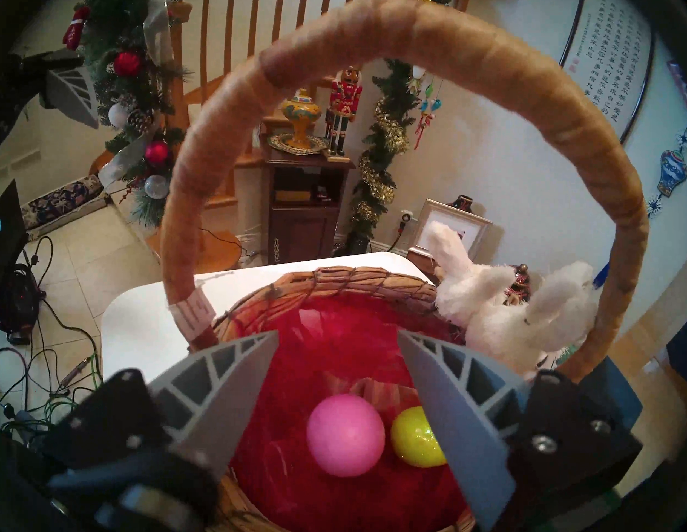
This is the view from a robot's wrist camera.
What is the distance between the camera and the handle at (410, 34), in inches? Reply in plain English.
Around 1.8 in.

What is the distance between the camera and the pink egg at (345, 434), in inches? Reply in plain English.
Around 4.5 in.

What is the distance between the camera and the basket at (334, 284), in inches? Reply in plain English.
Around 8.9 in.

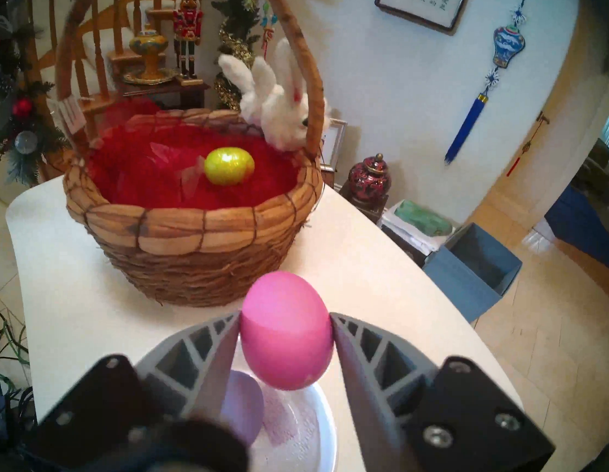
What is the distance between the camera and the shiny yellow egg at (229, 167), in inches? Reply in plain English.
Around 8.8 in.

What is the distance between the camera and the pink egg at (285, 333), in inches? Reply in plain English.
Around 3.9 in.

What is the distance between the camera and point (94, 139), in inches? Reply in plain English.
Around 8.3 in.

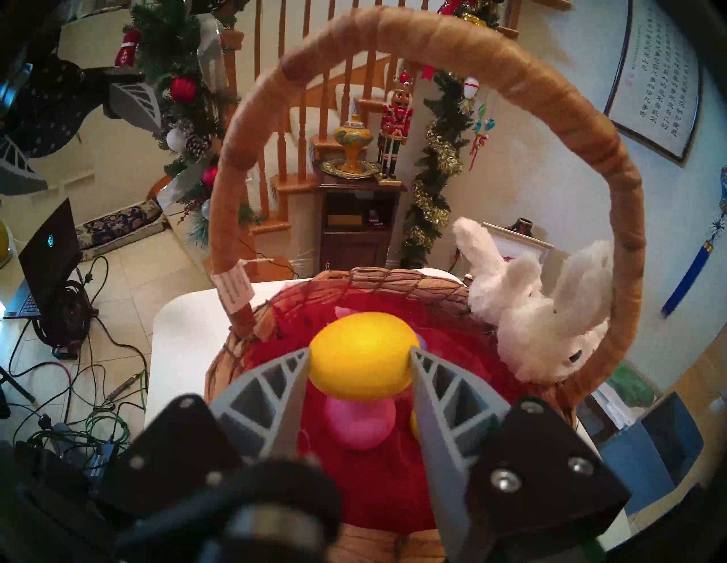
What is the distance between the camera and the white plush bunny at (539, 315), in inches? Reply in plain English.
Around 6.3 in.

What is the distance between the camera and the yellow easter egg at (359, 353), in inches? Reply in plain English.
Around 4.5 in.

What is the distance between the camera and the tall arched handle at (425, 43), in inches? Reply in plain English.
Around 2.6 in.

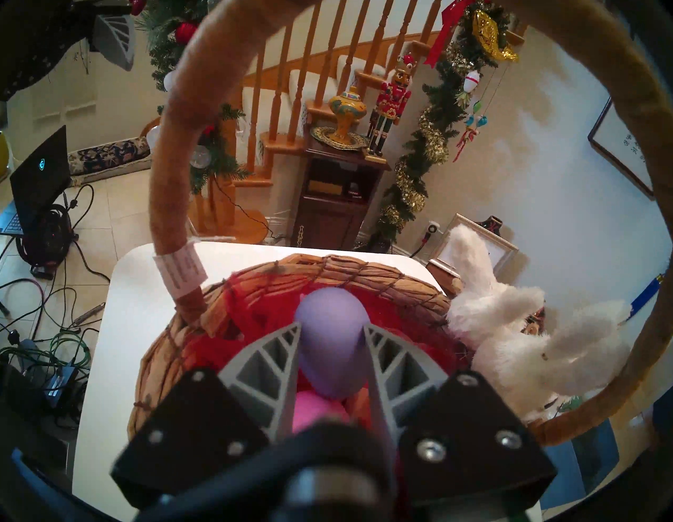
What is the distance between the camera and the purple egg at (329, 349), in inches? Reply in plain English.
Around 4.4 in.

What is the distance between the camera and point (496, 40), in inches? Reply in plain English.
Around 25.4 in.

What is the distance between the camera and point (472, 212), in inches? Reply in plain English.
Around 47.6 in.

